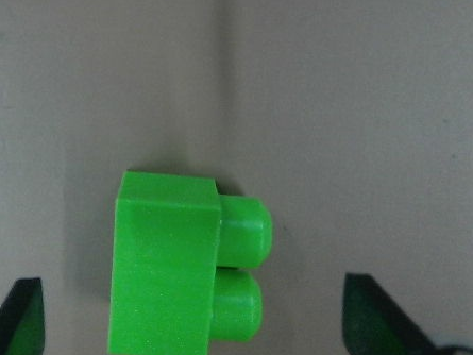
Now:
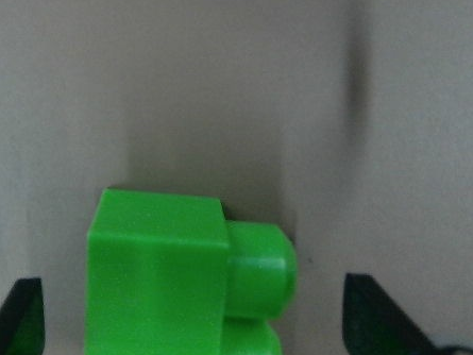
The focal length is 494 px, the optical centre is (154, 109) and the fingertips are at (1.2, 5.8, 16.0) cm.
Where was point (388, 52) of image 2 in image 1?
[342, 67]
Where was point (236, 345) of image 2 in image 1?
[226, 289]
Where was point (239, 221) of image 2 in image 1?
[229, 195]
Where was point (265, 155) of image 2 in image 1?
[249, 145]
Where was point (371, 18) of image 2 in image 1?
[329, 41]
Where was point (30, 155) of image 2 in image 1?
[67, 145]
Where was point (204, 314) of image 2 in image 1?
[201, 261]
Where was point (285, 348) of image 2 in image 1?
[265, 297]
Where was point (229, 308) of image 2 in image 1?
[220, 259]
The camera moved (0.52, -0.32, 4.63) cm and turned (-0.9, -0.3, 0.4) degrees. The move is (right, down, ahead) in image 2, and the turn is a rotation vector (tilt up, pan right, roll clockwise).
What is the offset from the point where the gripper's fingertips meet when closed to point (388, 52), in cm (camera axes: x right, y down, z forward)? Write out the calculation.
Match in image 1: (342, 67)
Lens distortion: small
Corrected for the turn = (342, 67) rotated by (0.9, 0.3, -0.4) degrees = (345, 58)
Parallax in x = 345 - 388 = -43 px
Pixels from centre = 345 - 154 = 191 px
Depth = (focal length * move right - pixels from centre * move ahead) / parallax = (494 * 0.52 - 191 * 4.63) / (-43) = (256.88 - 884.33) / (-43) = -627.45 / (-43) = 14.6 cm
Right of the camera = (x - centre x) * depth / focal length = (388 - 154) * 14.6 / 494 = 6.9 cm
Down from the camera = (y - centre y) * depth / focal length = (52 - 109) * 14.6 / 494 = -1.7 cm
Offset = (right, down, depth) - fingertips = (6.9, -1.7, 14.6) - (1.2, 5.8, 16.0) = (5.7, -7.5, -1.4) cm
Between the fingers? no
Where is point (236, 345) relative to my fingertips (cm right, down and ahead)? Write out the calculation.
Match in image 1: (226, 289)
Lens distortion: small
Corrected for the turn = (226, 289) rotated by (0.9, 0.3, -0.4) degrees = (229, 280)
Parallax in y = 280 - 345 = -65 px
Pixels from centre = 280 - 109 = 171 px
Depth = (focal length * move down - pixels from centre * move ahead) / parallax = (494 * (-0.32) - 171 * 4.63) / (-65) = (-158.08 - 791.73) / (-65) = -949.81 / (-65) = 14.6 cm
Right of the camera = (x - centre x) * depth / focal length = (236 - 154) * 14.6 / 494 = 2.4 cm
Down from the camera = (y - centre y) * depth / focal length = (345 - 109) * 14.6 / 494 = 7.0 cm
Offset = (right, down, depth) - fingertips = (2.4, 7.0, 14.6) - (1.2, 5.8, 16.0) = (1.2, 1.2, -1.4) cm
Between the fingers? maybe
